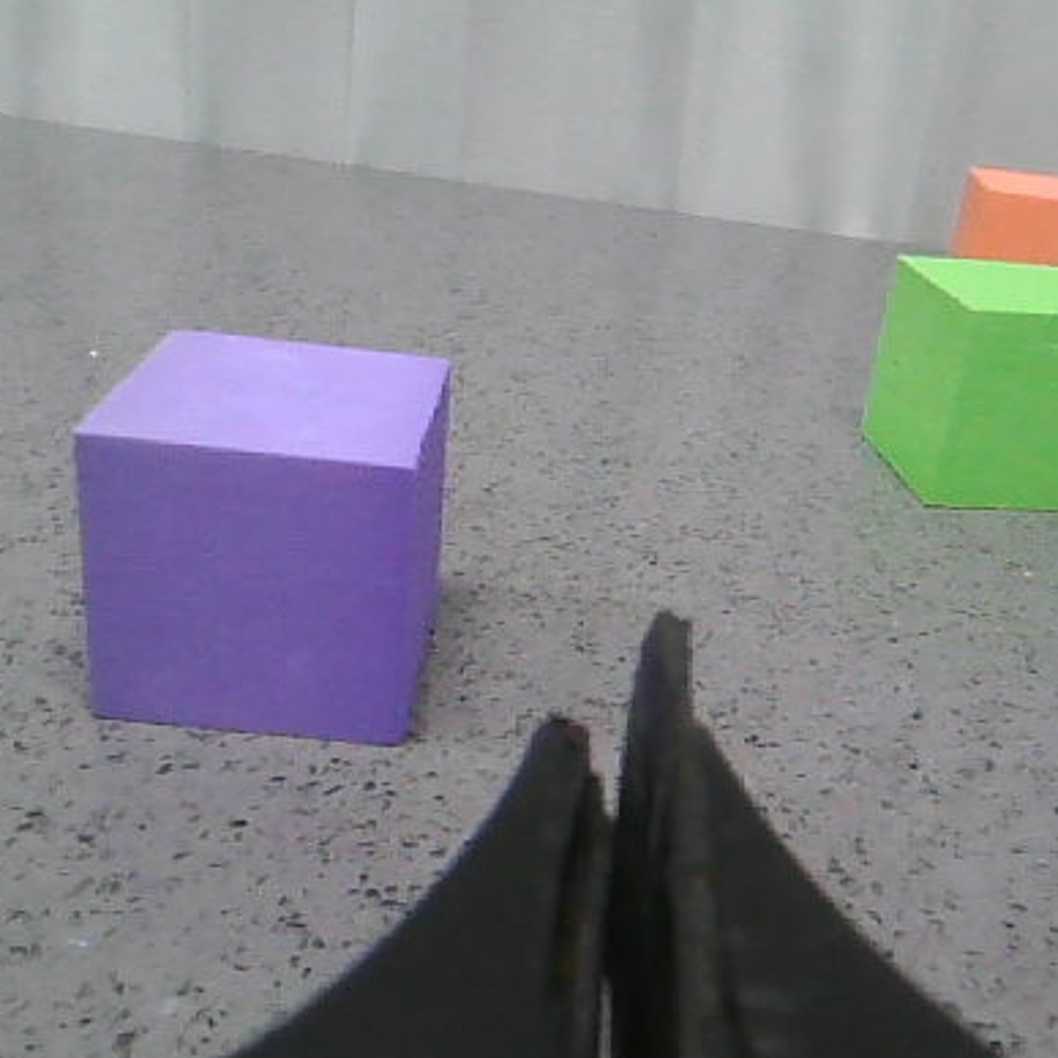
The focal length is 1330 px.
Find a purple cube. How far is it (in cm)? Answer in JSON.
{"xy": [257, 473], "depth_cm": 23.7}
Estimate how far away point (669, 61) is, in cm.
71.6
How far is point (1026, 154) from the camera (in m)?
0.720
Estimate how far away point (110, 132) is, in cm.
74.7
